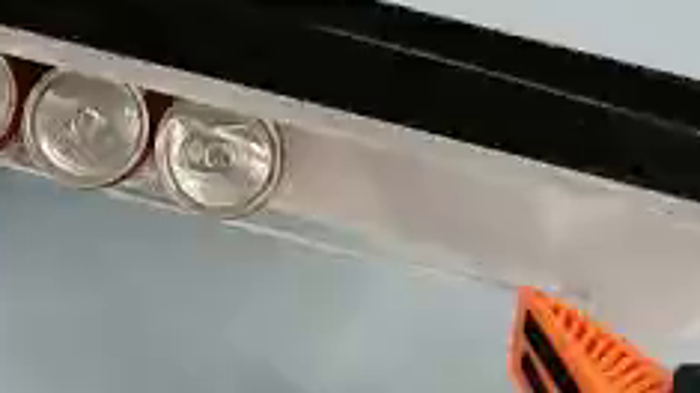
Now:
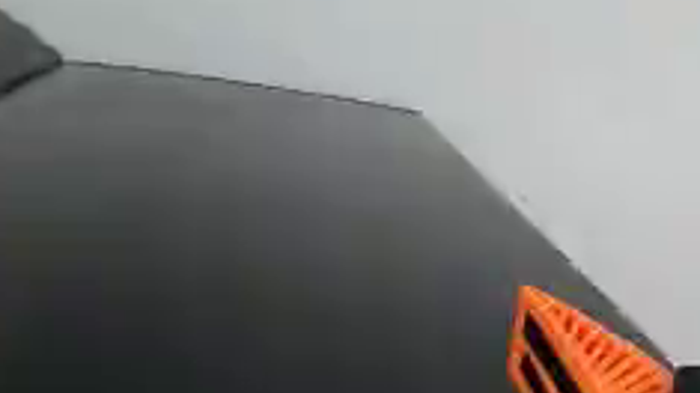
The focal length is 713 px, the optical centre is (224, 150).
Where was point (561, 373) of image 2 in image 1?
on the gripper
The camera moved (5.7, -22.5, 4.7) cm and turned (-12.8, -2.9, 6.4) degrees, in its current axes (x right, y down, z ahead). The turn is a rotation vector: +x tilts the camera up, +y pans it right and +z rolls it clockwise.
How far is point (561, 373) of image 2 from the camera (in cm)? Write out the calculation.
In image 1: it moves with the camera, so can't triangulate
Estimated depth: about 15.4 cm
